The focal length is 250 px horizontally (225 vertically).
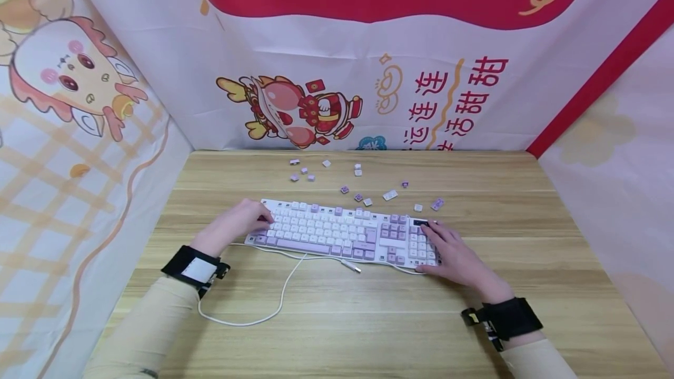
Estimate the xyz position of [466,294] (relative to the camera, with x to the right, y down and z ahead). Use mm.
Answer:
(252, 238, 514)

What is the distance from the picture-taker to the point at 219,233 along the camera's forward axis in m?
0.434

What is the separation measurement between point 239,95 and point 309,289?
533mm

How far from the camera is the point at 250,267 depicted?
1.761 feet

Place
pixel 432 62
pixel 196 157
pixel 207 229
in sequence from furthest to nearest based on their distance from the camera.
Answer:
pixel 196 157 > pixel 432 62 > pixel 207 229

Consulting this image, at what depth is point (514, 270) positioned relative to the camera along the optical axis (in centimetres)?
54.2

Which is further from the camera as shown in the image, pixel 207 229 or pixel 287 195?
pixel 287 195

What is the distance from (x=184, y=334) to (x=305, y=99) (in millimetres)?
578

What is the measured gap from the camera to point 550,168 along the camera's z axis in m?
0.681

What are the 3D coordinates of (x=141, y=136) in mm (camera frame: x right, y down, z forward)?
(-431, -126, 544)

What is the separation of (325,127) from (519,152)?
59.2cm

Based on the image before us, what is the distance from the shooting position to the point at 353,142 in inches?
29.21

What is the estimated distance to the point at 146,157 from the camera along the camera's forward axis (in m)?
0.565

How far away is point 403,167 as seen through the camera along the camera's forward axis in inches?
27.82

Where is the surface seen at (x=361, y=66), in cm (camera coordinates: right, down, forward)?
(4.0, -28.1, 52.5)

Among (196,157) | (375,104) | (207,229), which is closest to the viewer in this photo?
(207,229)

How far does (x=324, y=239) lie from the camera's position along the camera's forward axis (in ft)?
1.824

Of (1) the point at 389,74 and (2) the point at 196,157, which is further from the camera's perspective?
(2) the point at 196,157

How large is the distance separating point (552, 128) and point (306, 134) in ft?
2.143

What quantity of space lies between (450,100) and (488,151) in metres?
0.263

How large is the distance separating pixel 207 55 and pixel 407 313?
0.714 metres

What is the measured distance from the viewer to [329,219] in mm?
581

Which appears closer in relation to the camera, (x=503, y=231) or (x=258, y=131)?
(x=503, y=231)
